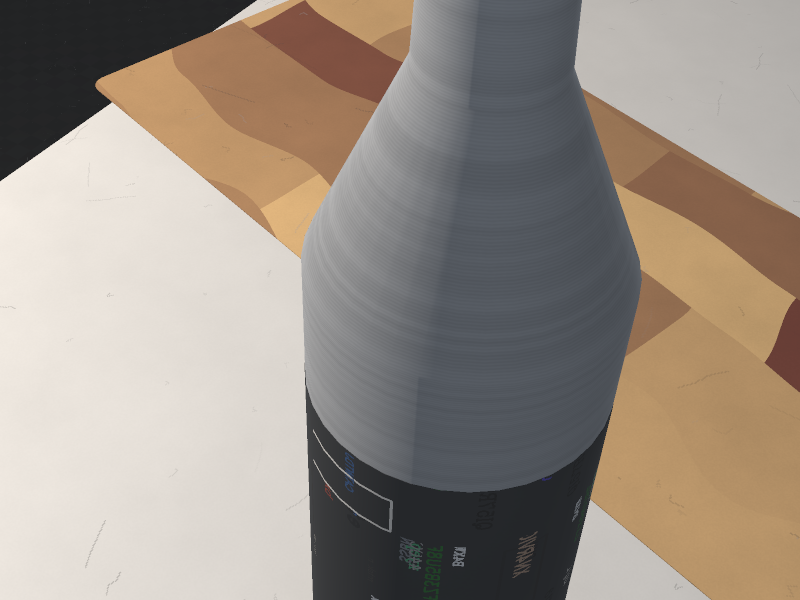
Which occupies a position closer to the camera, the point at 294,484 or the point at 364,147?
the point at 364,147

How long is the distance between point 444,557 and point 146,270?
0.936ft

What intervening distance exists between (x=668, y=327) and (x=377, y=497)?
270 mm

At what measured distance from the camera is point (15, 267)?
52.4 cm

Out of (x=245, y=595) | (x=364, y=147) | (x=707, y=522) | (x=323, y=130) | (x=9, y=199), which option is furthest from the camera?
(x=323, y=130)

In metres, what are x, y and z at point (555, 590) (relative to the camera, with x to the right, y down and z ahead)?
(0.042, 0.078, 0.314)

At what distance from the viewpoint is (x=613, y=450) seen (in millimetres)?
461

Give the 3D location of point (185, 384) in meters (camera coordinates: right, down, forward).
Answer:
(-0.087, 0.034, 0.478)

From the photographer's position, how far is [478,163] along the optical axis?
0.219 m

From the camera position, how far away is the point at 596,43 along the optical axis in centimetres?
67.1

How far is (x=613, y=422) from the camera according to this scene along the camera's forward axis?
47.1 cm

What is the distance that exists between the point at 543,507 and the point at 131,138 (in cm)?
38.5

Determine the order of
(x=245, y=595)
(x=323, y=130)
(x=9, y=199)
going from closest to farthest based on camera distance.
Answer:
1. (x=245, y=595)
2. (x=9, y=199)
3. (x=323, y=130)

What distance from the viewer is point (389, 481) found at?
265 mm

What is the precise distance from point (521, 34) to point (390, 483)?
0.109 meters

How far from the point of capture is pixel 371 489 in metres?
0.271

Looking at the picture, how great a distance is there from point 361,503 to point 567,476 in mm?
49

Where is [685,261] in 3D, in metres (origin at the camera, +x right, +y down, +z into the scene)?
(0.132, -0.018, 0.541)

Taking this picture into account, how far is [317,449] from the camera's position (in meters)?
0.285

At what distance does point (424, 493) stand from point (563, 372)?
0.152ft

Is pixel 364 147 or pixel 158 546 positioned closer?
pixel 364 147

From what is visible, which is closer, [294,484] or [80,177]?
[294,484]

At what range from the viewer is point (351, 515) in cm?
28.4
